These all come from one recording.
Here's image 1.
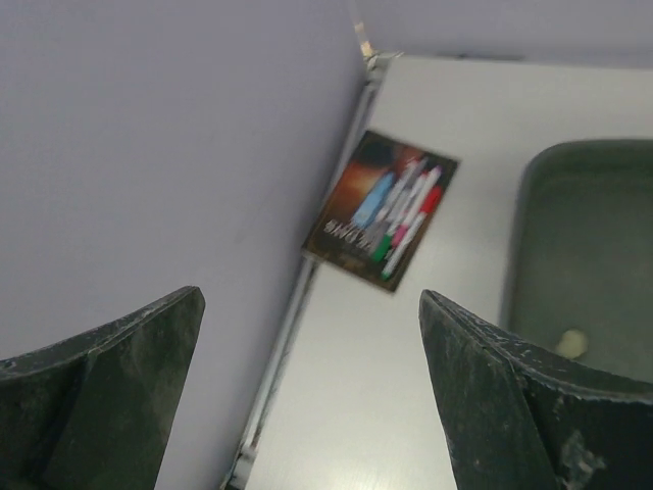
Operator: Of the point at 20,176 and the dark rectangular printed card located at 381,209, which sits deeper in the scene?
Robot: dark rectangular printed card located at 381,209
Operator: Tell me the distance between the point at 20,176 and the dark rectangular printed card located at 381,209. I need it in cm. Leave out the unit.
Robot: 41.0
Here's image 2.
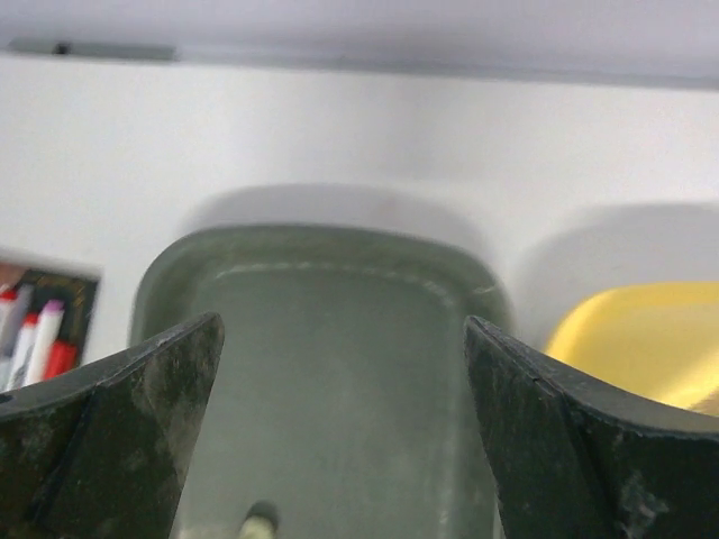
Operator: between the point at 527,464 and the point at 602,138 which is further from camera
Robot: point at 602,138
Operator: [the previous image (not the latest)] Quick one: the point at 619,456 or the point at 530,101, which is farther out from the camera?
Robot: point at 530,101
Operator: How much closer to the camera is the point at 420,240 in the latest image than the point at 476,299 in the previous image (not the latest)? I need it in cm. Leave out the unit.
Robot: 18.9
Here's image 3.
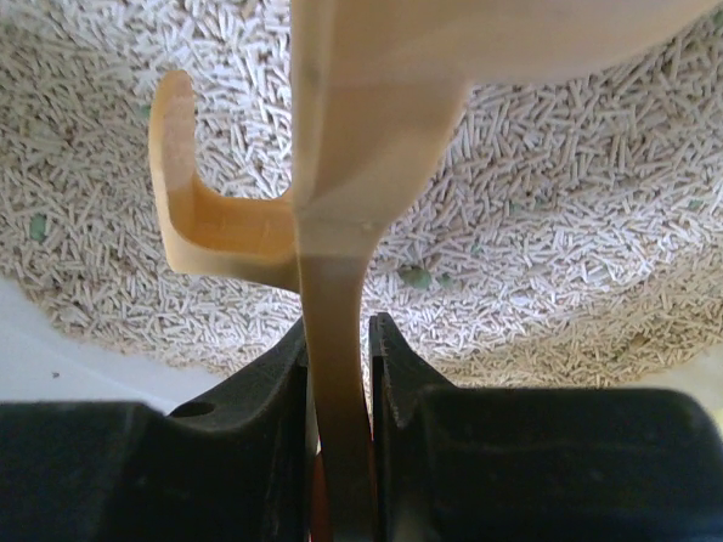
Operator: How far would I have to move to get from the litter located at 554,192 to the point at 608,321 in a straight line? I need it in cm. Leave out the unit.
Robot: 7.8
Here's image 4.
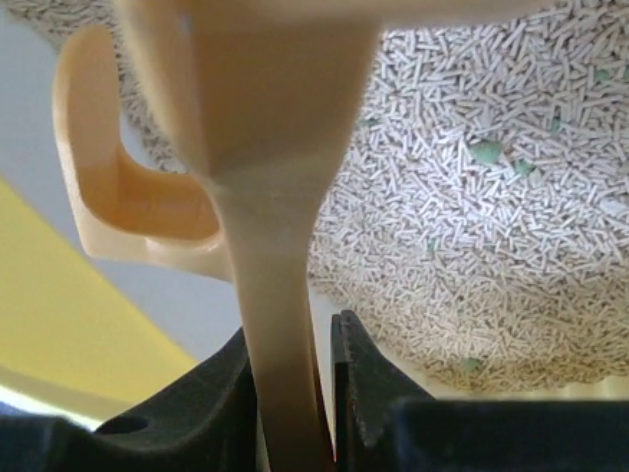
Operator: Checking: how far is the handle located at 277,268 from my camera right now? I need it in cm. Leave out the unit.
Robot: 8.4
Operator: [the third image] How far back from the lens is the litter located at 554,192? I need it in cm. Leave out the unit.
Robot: 14.1
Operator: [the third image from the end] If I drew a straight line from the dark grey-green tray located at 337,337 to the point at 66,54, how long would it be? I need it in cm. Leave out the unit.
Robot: 32.1
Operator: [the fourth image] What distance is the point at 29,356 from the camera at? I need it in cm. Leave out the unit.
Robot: 15.6
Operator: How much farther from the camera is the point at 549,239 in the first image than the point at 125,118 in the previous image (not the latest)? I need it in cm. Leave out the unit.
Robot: 35.9
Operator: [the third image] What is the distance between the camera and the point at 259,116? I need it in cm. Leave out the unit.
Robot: 12.3
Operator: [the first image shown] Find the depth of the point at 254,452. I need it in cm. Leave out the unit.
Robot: 53.8
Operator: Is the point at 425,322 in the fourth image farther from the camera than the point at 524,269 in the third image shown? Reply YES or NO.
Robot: YES
